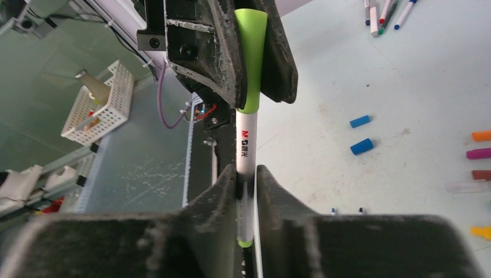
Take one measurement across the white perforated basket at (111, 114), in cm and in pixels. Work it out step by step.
Physical size ≈ 31.3 cm
Edges: (62, 136), (134, 80)
Size in pixels = √((134 - 62)² + (136 - 80)²) = 91 px
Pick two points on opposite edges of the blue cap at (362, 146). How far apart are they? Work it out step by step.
Physical size ≈ 3.2 cm
Edges: (352, 152), (372, 142)
Size in pixels = √((372 - 352)² + (152 - 142)²) = 22 px
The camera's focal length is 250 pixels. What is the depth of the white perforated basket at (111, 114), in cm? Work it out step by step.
Depth = focal length × physical size / size in pixels = 250 × 31.3 / 91 = 86.0 cm
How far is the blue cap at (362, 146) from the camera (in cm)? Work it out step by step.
Depth = focal length × physical size / size in pixels = 250 × 3.2 / 22 = 36.4 cm
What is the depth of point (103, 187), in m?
0.668
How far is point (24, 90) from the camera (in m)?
1.334
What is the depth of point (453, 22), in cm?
43.8
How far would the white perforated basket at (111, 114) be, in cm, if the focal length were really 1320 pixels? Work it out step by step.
Depth = focal length × physical size / size in pixels = 1320 × 31.3 / 91 = 454.0 cm
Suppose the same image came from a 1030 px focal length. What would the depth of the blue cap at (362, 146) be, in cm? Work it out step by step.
Depth = focal length × physical size / size in pixels = 1030 × 3.2 / 22 = 149.8 cm
